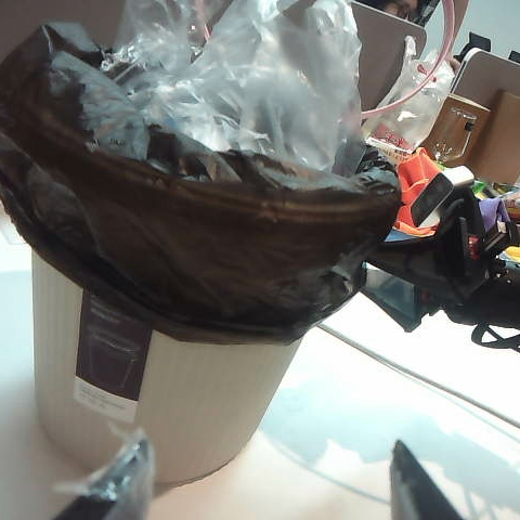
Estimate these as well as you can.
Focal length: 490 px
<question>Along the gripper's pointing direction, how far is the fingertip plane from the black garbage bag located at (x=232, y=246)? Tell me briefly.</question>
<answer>I'd say 14.2 cm.</answer>
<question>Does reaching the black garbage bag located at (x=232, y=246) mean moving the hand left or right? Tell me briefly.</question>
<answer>From what I can see, left.</answer>
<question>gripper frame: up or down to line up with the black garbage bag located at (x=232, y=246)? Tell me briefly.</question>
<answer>The gripper should go down.</answer>
